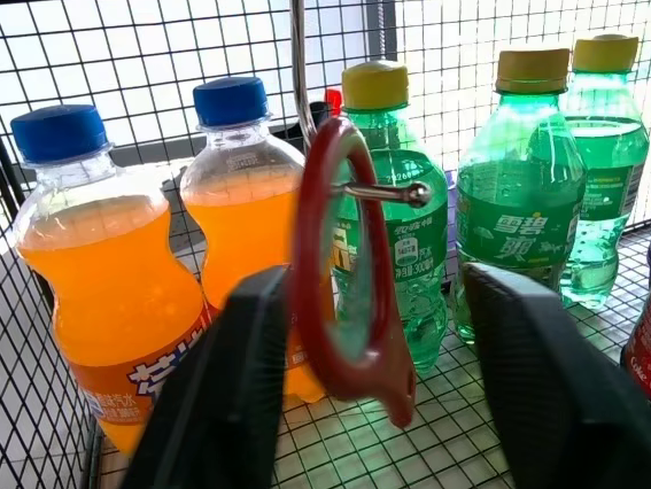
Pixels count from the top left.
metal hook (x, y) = (388, 193)
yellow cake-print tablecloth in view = 0.
